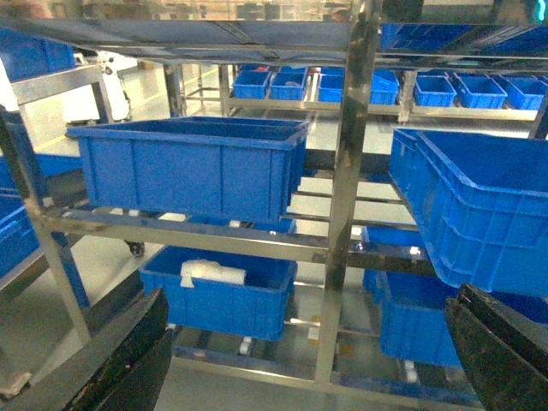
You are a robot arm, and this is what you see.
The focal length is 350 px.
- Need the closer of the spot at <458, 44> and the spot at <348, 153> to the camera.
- Between the spot at <458, 44> and the spot at <348, 153>, the one that comes first in depth is the spot at <348, 153>.
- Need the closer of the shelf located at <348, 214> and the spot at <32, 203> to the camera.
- Between the shelf located at <348, 214> and the spot at <32, 203>, the one that comes first in depth is the shelf located at <348, 214>.
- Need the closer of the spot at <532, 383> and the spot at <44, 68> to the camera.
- Between the spot at <532, 383> and the spot at <44, 68>, the one that comes first in depth is the spot at <532, 383>.
